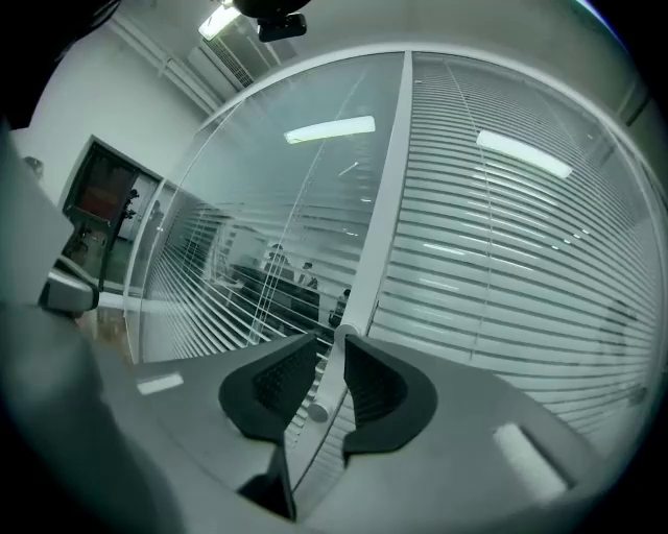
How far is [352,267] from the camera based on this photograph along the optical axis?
207mm

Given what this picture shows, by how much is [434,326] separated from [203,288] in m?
0.467

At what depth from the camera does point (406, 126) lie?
201 millimetres

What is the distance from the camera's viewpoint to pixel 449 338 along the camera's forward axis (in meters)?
0.142

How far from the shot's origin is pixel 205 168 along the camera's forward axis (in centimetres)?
52.5

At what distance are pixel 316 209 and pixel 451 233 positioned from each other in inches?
7.87

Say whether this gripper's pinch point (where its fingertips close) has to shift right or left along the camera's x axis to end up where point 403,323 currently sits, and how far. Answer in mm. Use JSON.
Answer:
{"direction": "right", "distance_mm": 84}

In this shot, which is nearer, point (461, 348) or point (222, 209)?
point (461, 348)

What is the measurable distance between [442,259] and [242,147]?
0.654 metres

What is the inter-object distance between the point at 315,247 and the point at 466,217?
21.2 centimetres

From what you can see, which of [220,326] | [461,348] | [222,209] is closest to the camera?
[461,348]

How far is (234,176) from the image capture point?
38.6 centimetres

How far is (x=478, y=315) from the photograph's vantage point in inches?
5.33

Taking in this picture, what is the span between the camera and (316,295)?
21.7 cm

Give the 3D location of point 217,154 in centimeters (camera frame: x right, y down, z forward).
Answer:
(-51.4, -47.8, 50.9)

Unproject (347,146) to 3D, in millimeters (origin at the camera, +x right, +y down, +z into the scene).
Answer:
(23, -227, 262)

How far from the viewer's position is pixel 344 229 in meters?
0.224

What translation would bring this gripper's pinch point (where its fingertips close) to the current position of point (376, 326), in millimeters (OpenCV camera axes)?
(55, 21, 68)

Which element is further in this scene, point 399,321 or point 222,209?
point 222,209

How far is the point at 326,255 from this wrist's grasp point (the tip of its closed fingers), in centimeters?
13.7

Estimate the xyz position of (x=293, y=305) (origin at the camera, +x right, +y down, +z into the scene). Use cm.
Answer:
(-6.2, 6.2, 22.7)

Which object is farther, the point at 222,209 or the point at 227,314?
the point at 222,209

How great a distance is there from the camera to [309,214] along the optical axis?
253 millimetres

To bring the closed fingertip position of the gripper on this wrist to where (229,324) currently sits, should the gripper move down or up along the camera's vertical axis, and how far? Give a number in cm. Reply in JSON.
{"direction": "down", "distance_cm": 6.6}

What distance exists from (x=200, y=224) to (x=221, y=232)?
0.517 feet

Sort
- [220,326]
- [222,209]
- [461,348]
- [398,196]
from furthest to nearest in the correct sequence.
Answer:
1. [222,209]
2. [220,326]
3. [398,196]
4. [461,348]
